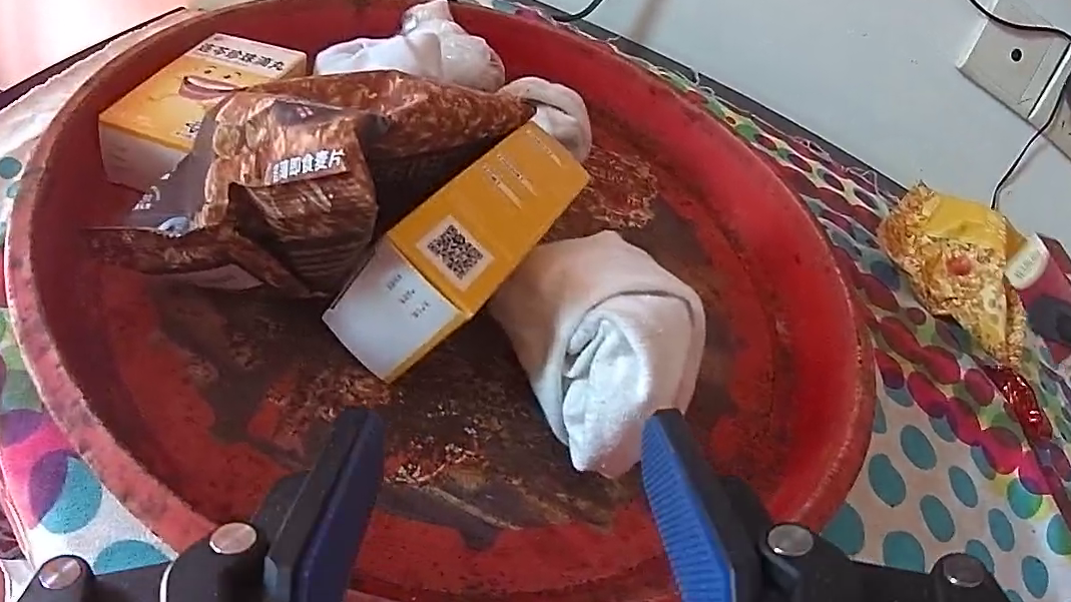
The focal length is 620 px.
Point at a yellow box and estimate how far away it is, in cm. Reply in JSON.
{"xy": [440, 264], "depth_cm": 15.6}
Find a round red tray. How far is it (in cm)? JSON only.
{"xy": [195, 396], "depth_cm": 16.1}
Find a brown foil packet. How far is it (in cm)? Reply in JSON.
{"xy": [296, 170], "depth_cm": 13.3}
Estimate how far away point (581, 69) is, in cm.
35.0
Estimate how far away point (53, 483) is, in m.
0.125
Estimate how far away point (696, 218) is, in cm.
31.1
